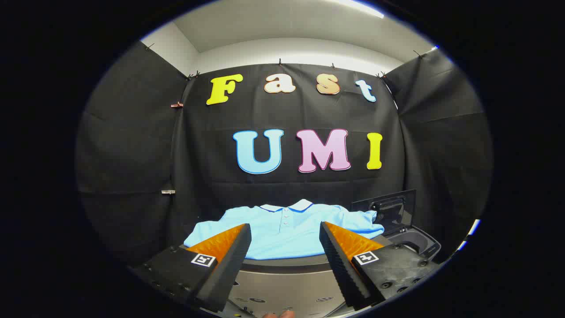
[request] The light blue polo shirt located at (284,232) and the spot at (175,104): which is further from the camera?
[reply] The spot at (175,104)
[request] How far from the camera would you say the spot at (363,103) is?
[reply] 95.6 cm
[request] Tell me which of the spot at (313,236) and the spot at (386,166) is more distant from the lens.
[reply] The spot at (386,166)
[request] What's the depth of the spot at (360,209) in this frame?
[reply] 44.9 cm
[request] How far does the spot at (257,217) lie from the point of view of this shot?
[reply] 36.0 cm
